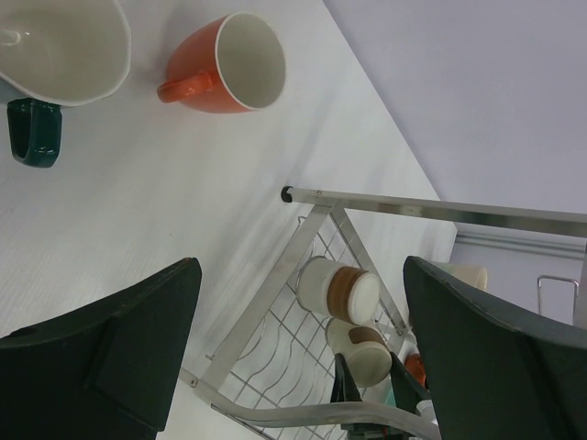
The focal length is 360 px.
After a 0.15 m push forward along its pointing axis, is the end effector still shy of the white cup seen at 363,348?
Nope.
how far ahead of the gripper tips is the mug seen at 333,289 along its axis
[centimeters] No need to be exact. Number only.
13
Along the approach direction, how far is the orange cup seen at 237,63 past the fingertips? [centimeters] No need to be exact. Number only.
27
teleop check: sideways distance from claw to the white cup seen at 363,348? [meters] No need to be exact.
right: 0.08
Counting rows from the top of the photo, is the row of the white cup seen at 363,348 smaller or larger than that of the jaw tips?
Larger.
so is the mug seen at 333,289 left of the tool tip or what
Nope.
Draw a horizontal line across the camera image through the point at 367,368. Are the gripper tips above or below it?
Above.
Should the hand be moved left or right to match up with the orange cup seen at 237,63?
left
